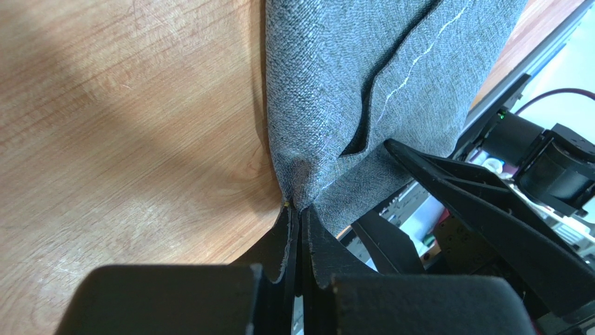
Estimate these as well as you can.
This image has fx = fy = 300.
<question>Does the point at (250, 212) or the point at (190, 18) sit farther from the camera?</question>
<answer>The point at (250, 212)</answer>
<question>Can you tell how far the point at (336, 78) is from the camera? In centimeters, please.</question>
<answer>Around 12.3cm</answer>
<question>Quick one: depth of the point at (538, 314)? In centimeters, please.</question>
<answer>Around 14.4cm</answer>
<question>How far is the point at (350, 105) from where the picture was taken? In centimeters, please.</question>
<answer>Around 14.1cm</answer>
